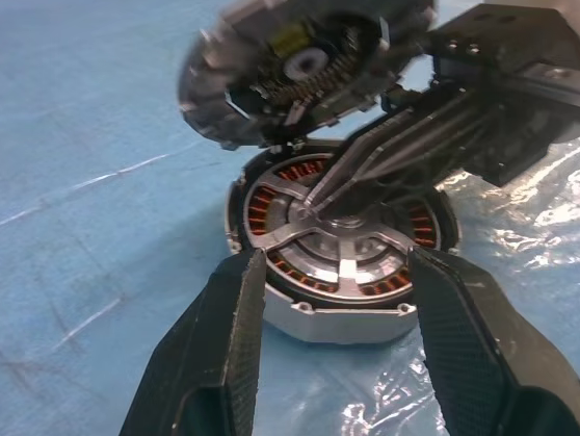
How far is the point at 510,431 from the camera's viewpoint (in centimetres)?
6.2

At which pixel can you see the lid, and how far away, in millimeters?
(269, 54), 124 millimeters

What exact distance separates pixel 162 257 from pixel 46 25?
0.832 ft

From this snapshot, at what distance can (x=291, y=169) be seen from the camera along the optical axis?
168mm

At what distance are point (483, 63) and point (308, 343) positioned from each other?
0.376ft

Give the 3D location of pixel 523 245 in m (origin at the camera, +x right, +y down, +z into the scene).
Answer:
(0.115, 0.013, 0.201)

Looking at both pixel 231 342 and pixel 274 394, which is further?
pixel 274 394

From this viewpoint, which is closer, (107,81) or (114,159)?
(114,159)

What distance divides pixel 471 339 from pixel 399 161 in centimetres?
7.4

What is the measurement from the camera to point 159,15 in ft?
1.130

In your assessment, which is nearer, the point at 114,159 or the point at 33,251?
the point at 33,251

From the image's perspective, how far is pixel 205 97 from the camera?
0.132 metres

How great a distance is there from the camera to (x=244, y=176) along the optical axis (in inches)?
6.70

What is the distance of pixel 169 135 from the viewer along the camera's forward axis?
23.5 centimetres

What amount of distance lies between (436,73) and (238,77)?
0.073m

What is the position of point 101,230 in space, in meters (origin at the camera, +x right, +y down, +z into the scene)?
(-0.086, 0.006, 0.185)

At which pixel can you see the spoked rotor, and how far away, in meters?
(345,272), 0.141 meters

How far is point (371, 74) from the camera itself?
0.148m

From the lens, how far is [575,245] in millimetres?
204
